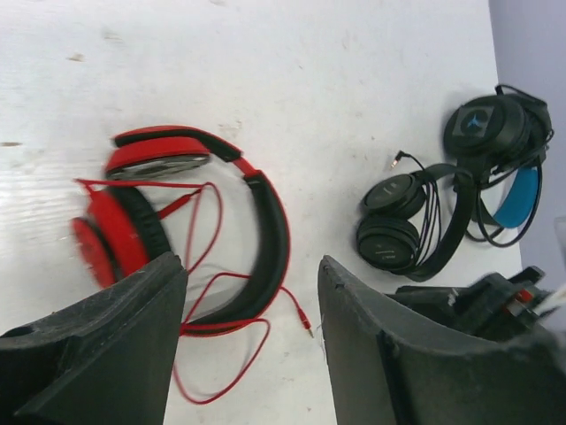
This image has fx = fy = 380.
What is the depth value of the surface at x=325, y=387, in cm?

44.0 cm.

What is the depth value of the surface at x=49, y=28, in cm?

31.2 cm.

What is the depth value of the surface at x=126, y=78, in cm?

34.4 cm.

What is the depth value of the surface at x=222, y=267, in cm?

38.2 cm.

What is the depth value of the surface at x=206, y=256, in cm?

37.4 cm.

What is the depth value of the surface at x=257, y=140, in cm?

41.3 cm.

